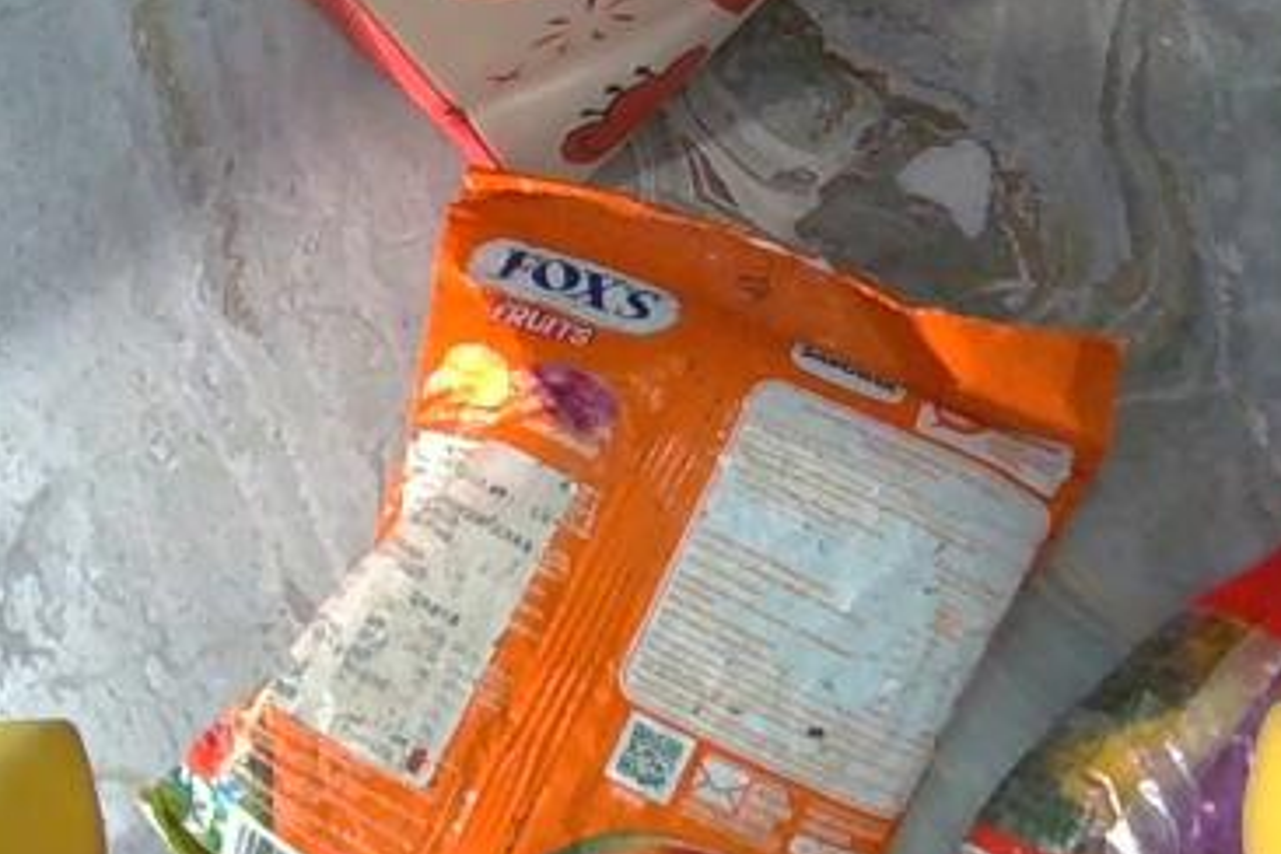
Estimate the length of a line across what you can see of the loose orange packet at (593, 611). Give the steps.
Real size ≈ 10.6 cm
Edge pixels: (387, 511), (922, 772)
Size in the image = √((922 - 387)² + (772 - 511)²) = 595 px
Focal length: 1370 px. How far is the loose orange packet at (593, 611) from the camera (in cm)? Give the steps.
Distance = focal length · real size / size in the image = 1370 · 10.6 / 595 = 24.4 cm
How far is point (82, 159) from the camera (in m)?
0.35
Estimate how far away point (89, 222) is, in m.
0.34
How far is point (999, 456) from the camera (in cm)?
24.4
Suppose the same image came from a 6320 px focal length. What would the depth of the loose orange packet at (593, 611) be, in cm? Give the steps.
Distance = focal length · real size / size in the image = 6320 · 10.6 / 595 = 112.6 cm
